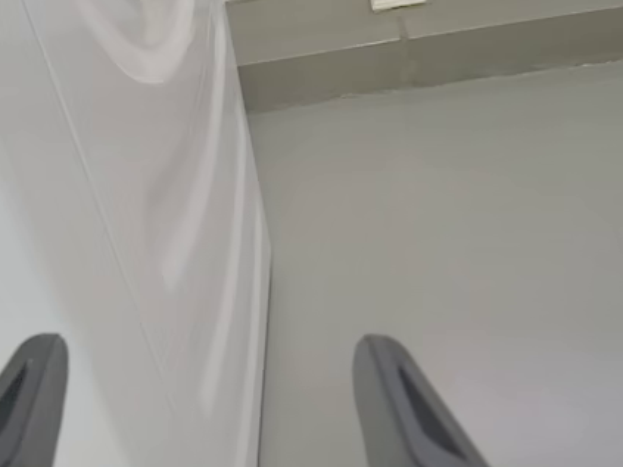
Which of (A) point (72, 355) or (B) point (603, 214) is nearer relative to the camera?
(A) point (72, 355)

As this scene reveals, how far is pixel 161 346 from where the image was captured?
0.327 m

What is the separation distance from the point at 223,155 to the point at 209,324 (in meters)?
0.148

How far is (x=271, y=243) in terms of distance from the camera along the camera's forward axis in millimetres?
767

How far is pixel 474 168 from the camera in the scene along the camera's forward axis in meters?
0.823

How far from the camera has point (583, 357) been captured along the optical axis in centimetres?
61.0

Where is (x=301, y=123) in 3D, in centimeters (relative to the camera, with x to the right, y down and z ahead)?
(-1.5, -14.2, 94.6)

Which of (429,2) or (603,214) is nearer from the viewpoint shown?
(603,214)

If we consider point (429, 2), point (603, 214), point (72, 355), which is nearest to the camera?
point (72, 355)

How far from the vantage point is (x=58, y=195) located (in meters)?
0.227

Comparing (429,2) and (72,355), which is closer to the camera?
(72,355)

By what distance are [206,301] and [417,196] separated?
42.8 cm

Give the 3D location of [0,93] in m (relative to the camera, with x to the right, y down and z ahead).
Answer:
(-0.088, -0.040, 0.194)

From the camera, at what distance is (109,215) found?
27.2 cm

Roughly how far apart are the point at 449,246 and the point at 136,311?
0.485 m

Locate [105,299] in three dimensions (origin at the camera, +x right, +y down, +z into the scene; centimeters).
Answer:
(-7.7, 2.5, 26.0)

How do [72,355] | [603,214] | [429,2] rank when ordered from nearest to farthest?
[72,355]
[603,214]
[429,2]

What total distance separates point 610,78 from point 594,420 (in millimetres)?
503

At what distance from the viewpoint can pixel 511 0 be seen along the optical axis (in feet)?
3.198

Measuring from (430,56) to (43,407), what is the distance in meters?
0.915

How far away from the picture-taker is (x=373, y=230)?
2.519 ft

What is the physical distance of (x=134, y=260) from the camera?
299 mm

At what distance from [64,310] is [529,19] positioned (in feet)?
2.731
